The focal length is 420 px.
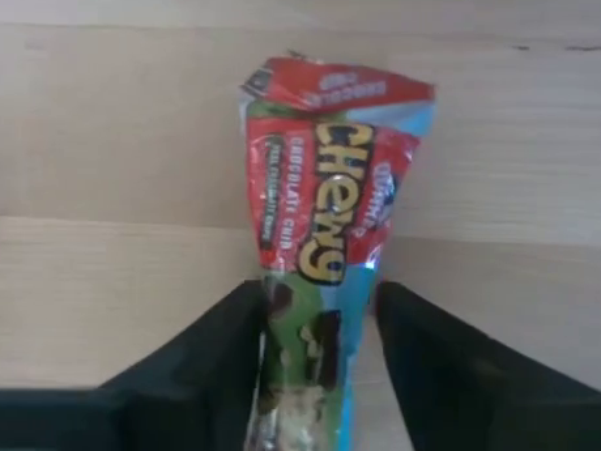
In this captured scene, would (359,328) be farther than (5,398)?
Yes

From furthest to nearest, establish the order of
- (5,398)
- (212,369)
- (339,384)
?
(339,384) > (212,369) > (5,398)

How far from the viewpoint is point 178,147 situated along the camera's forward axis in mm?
97

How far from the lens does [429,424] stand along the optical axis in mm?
77

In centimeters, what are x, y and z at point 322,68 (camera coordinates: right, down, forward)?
(0.4, -2.9, 7.8)

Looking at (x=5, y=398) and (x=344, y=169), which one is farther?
(x=344, y=169)

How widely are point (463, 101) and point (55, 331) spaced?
0.116 metres

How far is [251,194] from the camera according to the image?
0.272 feet

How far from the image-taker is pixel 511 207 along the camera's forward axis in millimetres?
94

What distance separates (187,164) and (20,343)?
0.229ft

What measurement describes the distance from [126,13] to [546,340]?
12.1cm

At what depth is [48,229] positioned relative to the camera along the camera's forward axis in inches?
4.09

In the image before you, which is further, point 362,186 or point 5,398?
point 362,186

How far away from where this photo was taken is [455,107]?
91 mm

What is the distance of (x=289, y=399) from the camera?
3.35 inches

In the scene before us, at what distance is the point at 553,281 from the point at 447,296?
2.3cm

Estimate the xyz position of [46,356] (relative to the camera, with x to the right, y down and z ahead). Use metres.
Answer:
(-0.069, 0.036, 0.112)

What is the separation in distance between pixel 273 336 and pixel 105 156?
5.8cm

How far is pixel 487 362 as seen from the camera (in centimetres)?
6.4

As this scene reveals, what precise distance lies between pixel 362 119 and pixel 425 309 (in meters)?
0.039

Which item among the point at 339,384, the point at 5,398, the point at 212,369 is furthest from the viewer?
the point at 339,384

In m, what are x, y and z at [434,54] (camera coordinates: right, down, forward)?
(0.028, -0.036, 0.089)

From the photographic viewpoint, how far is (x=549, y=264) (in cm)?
9.7
